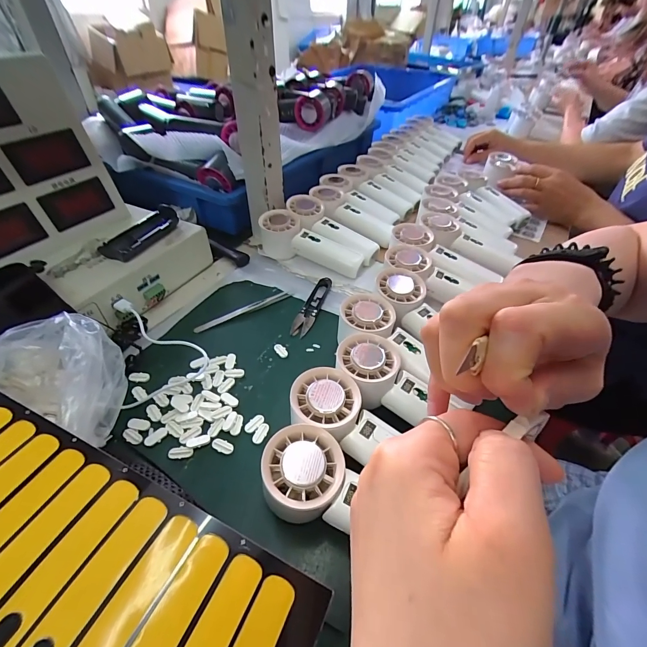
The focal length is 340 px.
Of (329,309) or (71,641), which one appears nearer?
(71,641)

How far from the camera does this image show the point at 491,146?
32.02 inches

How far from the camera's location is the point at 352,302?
364mm

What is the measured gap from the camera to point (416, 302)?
369 mm

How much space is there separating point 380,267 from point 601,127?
2.400 feet

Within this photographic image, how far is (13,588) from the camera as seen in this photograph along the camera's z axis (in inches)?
6.01

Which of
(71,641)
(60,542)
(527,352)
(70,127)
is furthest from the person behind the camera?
(70,127)

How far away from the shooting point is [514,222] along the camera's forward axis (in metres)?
0.553

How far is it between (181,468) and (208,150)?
1.482ft

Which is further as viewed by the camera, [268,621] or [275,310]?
[275,310]

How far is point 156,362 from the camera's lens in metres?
0.361

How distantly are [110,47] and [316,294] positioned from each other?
8.532 ft

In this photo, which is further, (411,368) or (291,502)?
(411,368)

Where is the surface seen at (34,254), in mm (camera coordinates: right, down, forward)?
(-336, -80, 393)

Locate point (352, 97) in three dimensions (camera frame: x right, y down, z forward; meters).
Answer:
(0.064, -0.495, 0.741)

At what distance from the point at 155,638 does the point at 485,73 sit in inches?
96.90

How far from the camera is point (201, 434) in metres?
0.305

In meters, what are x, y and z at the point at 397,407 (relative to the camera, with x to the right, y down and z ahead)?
(0.066, 0.074, 0.300)

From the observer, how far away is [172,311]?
1.380 ft

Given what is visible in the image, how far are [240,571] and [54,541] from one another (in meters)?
0.092

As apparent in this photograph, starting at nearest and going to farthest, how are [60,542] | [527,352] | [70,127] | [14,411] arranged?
[527,352]
[60,542]
[14,411]
[70,127]

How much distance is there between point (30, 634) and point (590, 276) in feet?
1.117

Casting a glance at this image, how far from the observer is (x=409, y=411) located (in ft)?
0.974
